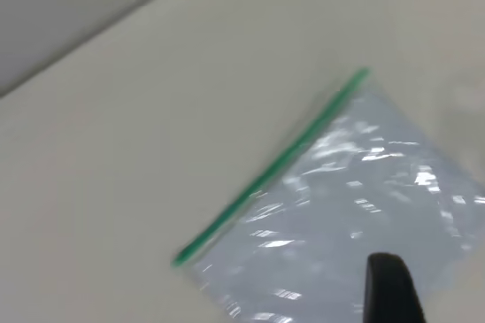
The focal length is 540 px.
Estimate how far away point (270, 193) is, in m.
0.635
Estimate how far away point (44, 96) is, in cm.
63.4
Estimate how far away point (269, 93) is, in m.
0.669
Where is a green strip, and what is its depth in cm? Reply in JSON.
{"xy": [334, 104], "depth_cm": 67.3}
